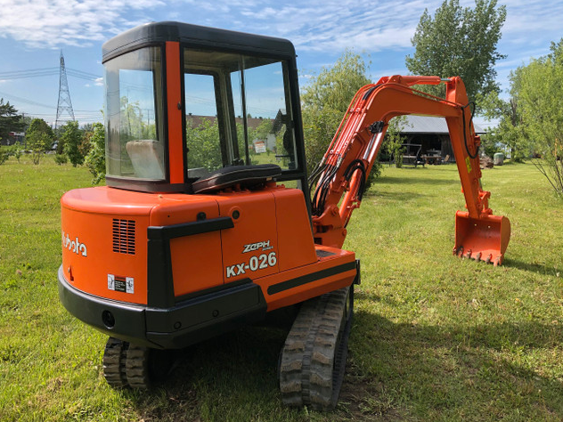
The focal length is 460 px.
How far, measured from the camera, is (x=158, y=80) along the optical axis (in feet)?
10.1

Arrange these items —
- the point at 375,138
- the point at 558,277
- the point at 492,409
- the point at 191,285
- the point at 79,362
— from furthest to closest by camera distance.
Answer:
1. the point at 558,277
2. the point at 375,138
3. the point at 79,362
4. the point at 492,409
5. the point at 191,285

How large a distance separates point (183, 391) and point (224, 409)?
1.59ft

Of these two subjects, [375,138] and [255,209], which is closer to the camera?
[255,209]

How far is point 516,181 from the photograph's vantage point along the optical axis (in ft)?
68.3

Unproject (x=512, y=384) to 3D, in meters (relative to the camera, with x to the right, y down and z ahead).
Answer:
(1.93, 1.45, 3.83)

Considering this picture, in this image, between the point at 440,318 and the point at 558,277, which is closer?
the point at 440,318

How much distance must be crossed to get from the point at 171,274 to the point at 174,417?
1.32 metres

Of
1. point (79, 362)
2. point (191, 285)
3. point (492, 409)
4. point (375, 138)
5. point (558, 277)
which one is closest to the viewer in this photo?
point (191, 285)

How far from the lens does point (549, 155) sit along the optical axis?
44.7ft

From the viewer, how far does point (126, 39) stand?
3209 millimetres

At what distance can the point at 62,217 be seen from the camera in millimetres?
3473

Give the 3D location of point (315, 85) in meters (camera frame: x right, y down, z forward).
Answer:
(1.60, -5.84, 21.29)

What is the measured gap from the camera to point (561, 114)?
12.7 meters

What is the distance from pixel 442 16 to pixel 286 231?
159 ft

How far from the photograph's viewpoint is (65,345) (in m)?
4.50

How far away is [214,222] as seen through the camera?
2901mm

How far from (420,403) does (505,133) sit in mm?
13910

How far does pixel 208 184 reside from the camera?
121 inches

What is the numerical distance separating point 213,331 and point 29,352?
2469mm

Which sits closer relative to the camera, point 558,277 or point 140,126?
point 140,126

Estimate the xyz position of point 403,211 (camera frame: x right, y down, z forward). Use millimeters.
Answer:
(3304, 12, 12320)

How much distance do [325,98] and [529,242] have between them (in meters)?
14.4
